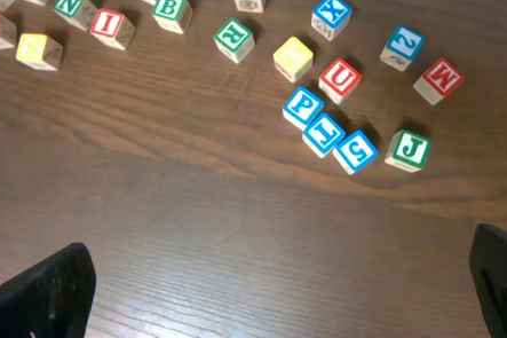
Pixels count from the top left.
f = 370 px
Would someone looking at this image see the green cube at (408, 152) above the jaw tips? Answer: Yep.
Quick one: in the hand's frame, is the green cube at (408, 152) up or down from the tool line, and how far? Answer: Move the gripper 9.2 centimeters down.
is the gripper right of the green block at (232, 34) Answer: yep
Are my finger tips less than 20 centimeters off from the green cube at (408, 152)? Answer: nope
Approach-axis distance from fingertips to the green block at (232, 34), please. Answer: Looks like 31.8 centimeters.
